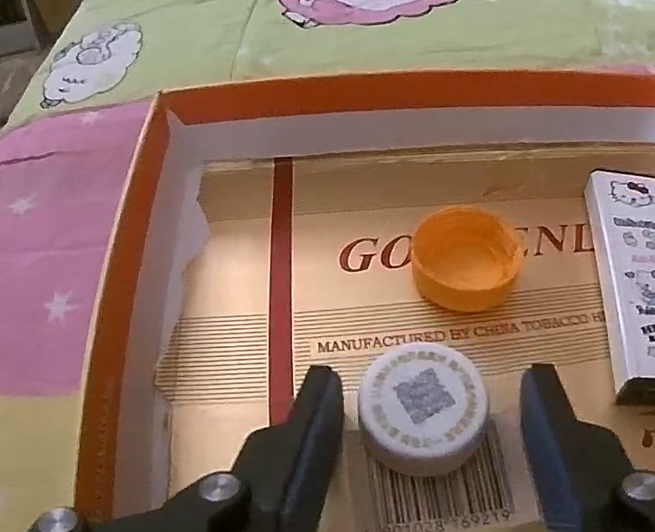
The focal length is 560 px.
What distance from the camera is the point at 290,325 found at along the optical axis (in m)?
0.15

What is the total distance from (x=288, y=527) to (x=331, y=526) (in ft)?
0.13

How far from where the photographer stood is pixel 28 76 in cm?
95.5

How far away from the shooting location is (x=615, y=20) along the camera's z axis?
0.25 meters

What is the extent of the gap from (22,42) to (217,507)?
6.245 feet

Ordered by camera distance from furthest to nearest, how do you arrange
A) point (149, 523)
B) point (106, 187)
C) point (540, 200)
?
point (106, 187) > point (540, 200) > point (149, 523)

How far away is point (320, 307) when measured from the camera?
15.0cm

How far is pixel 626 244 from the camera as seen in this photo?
13.9 cm

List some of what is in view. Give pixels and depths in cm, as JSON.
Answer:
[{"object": "pastel sheep-print cloth", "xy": [404, 2], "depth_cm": 26.2}]

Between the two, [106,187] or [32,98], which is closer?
[106,187]

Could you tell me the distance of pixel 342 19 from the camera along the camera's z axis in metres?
0.25

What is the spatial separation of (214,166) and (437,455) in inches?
4.80

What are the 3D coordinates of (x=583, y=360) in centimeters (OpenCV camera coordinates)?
(6.5, 2.5, 13.2)

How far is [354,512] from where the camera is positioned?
0.12m

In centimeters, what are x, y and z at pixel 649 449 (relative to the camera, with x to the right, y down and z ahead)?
(7.7, 4.7, 11.5)

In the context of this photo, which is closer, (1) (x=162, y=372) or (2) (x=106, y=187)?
(1) (x=162, y=372)

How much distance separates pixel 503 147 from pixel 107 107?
0.533ft

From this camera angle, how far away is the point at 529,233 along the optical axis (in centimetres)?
16.0
